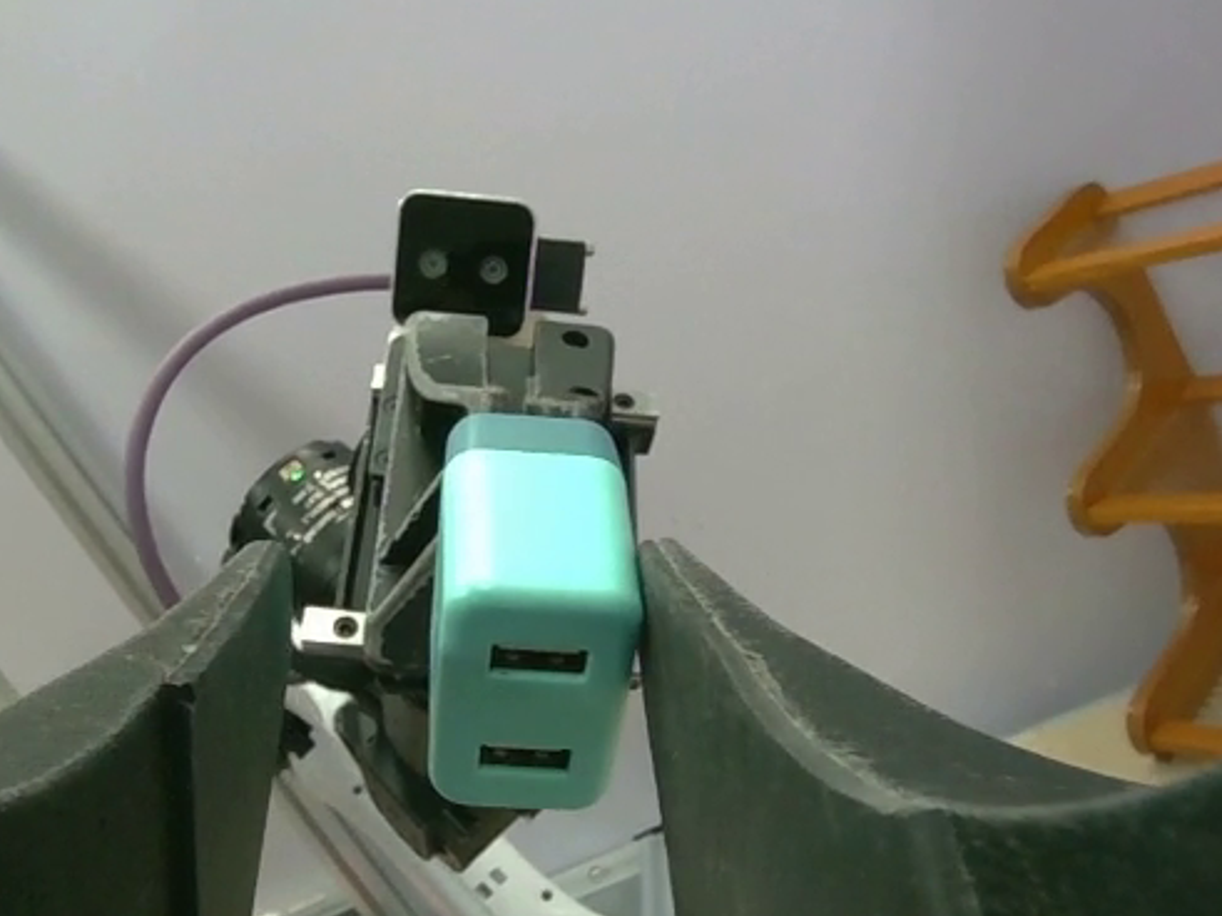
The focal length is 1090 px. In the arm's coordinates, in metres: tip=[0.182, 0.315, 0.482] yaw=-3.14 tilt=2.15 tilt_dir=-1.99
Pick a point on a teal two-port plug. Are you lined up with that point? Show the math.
Teal two-port plug: at (538, 611)
Spot straight below the gripper: (464, 558)
Gap right in the picture: about 0.007 m
Gap up in the picture: about -0.015 m
Picture right, in the arm's axes = (cos(yaw), sin(yaw)) = (cos(-3.14), sin(-3.14)) = (-1.000, -0.002)
Picture up, in the arm's axes = (-sin(yaw), cos(yaw)) = (0.002, -1.000)
Move = gap right * picture right + gap up * picture up = 0.007 * (-1.000, -0.002) + (-0.015) * (0.002, -1.000) = (-0.007, 0.015) m
New position = tip + move = (0.182, 0.315) + (-0.007, 0.015) = (0.175, 0.330) m
Distance to move = sqrt((-0.007)^2 + 0.015^2) = 0.017 m
Lined up (within 0.02 m)? 0.017 < 0.02, so yes
